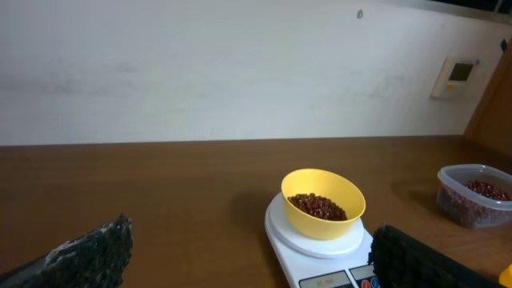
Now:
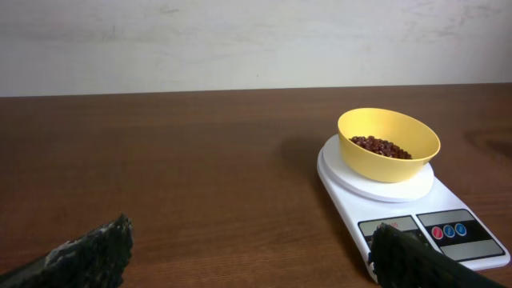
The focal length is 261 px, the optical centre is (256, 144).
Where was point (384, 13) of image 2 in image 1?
[324, 78]
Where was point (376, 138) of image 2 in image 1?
[316, 195]
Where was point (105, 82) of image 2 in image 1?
[54, 132]
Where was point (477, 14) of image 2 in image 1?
[396, 82]
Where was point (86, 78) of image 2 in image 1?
[32, 128]
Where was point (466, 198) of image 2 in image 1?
hidden
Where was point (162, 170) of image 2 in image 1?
hidden
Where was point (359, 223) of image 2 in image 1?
[300, 281]
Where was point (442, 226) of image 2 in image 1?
[369, 279]
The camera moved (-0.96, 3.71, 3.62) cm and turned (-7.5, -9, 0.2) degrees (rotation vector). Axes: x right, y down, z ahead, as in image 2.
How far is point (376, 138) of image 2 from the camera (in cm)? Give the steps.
Match in image 1: (316, 195)
Lens distortion: small
Without the rotation = (316, 195) rotated by (7.5, 9, -0.2) degrees = (360, 162)
Parallax in y = 162 - 138 = 24 px
Pixels from centre = 162 - 144 = 18 px
Depth = (focal length * move down - pixels from centre * move ahead) / parallax = (261 * 3.71 - 18 * 3.62) / 24 = (968.31 - 65.16) / 24 = 903.15 / 24 = 37.6 cm
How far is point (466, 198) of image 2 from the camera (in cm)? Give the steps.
Match in image 1: hidden, so can't triangulate
Depth ≈ 35.1 cm
